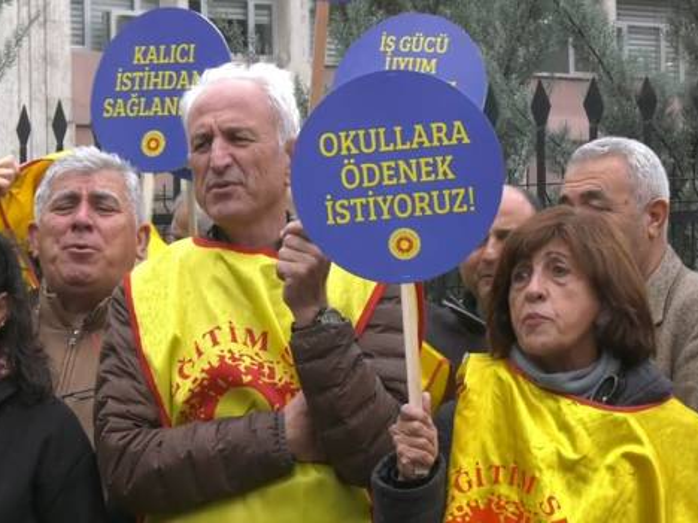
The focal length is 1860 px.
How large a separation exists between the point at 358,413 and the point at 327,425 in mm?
66

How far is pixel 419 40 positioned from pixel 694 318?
1647 millimetres

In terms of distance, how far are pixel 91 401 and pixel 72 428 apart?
1.69 ft

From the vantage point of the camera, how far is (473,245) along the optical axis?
3628 mm

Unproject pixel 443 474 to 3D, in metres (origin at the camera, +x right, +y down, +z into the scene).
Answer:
(0.18, 0.41, 3.55)

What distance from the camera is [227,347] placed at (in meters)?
3.80

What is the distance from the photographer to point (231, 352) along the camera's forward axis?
3798mm

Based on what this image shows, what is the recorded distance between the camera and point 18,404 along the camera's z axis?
12.9 ft

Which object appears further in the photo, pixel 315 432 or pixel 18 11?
pixel 18 11

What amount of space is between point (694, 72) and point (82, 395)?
6228 millimetres

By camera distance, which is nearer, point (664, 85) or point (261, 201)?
point (261, 201)

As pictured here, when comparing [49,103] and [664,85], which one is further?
[49,103]

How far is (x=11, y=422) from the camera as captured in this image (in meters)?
3.90

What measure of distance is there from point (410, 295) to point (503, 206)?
145 centimetres

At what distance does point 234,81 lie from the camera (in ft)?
13.1

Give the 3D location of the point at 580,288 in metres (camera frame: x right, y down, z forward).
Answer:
(0.48, 0.06, 3.88)

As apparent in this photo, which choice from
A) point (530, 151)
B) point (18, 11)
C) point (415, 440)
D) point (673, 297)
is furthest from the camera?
point (18, 11)

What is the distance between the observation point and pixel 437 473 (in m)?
3.53

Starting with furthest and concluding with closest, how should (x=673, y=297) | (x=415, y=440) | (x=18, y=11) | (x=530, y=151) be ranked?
(x=18, y=11) → (x=530, y=151) → (x=673, y=297) → (x=415, y=440)

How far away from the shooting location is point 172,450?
369 centimetres

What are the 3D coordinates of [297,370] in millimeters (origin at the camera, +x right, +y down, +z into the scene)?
(-99, 210, 3587)

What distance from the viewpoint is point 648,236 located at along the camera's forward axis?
4815mm

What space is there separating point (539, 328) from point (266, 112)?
0.74 metres
